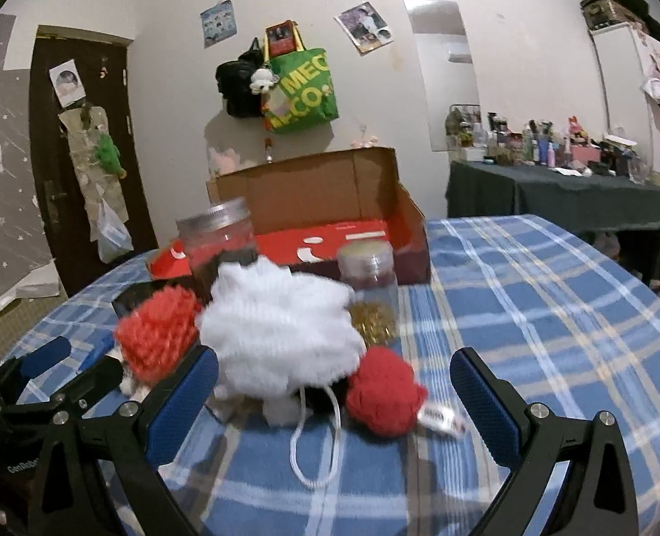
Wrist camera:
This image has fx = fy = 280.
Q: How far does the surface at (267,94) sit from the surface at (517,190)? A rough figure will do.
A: ~108 cm
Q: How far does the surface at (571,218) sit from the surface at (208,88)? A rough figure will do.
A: ~179 cm
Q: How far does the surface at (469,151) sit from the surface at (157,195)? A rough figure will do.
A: ~185 cm
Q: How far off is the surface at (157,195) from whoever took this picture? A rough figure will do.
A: ~155 cm
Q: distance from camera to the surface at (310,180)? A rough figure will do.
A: ~51 cm
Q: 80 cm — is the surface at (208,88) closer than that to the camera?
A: nope
